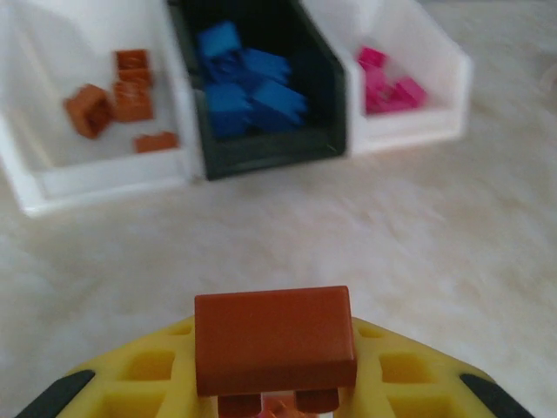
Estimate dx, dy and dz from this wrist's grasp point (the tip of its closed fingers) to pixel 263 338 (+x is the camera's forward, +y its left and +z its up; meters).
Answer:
(-0.029, 0.003, 0.010)

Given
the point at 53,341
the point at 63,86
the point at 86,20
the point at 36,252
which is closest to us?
the point at 53,341

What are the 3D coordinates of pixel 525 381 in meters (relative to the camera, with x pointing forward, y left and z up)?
(0.234, -0.174, -0.117)

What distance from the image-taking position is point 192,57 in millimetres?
248

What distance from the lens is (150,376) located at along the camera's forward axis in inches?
2.59

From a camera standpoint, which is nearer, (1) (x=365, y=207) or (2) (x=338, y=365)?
(2) (x=338, y=365)

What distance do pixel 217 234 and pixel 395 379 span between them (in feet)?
0.690

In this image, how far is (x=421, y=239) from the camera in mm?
285

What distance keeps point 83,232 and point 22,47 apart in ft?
0.493

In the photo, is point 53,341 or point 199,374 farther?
point 53,341

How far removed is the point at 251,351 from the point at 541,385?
0.272 metres

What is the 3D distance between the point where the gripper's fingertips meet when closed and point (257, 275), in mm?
159

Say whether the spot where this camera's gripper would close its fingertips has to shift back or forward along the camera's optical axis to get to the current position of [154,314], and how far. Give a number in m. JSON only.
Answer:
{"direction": "forward", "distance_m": 0.134}

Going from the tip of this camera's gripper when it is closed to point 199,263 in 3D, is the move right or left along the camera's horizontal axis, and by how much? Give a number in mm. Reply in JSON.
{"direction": "left", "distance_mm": 54}

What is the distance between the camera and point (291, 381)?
6.3 centimetres

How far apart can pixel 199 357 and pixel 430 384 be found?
0.137 feet

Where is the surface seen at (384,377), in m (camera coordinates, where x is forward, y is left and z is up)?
(0.066, -0.022, -0.032)

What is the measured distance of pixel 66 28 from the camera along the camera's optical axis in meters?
0.292

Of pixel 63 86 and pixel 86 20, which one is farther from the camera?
pixel 63 86

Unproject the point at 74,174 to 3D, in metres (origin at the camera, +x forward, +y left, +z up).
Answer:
(0.227, 0.133, 0.025)

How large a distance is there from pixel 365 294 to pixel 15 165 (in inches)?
9.86

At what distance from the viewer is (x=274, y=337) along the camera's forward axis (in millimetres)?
65

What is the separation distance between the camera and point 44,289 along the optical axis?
8.95 inches

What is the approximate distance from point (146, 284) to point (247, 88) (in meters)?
0.192

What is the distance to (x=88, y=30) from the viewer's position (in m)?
0.299

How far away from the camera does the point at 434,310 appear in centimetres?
25.4

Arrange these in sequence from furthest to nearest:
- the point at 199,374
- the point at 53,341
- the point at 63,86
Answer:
the point at 63,86 → the point at 53,341 → the point at 199,374
